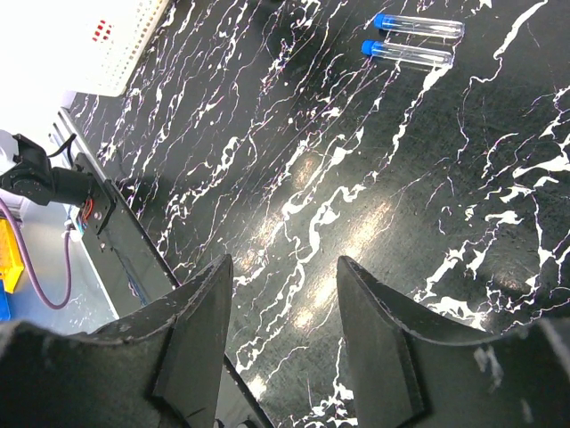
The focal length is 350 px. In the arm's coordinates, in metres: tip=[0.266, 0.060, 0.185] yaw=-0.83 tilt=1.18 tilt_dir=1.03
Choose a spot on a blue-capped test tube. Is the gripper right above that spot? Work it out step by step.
Blue-capped test tube: pixel (390, 22)
Spot straight below the gripper: (406, 277)
Gap right in the image ≈ 0.009 m, ignoring height (the point only appears left of the landing spot because of the viewpoint)
Gap up in the image ≈ 0.240 m
Image right, in the arm's axes = (cos(yaw), sin(yaw)) = (cos(-0.83), sin(-0.83)) = (0.675, -0.738)
Image up, in the arm's axes = (-sin(yaw), cos(yaw)) = (0.738, 0.675)
Move = gap right × image right + gap up × image up = 0.009 × (0.675, -0.738) + 0.240 × (0.738, 0.675) = (0.183, 0.155) m
New position = tip + move = (0.266, 0.060) + (0.183, 0.155) = (0.449, 0.215) m
Distance to move = √(0.183² + 0.155²) = 0.240 m
Lined up (within 0.02 m)? 0.240 ≥ 0.02, so no
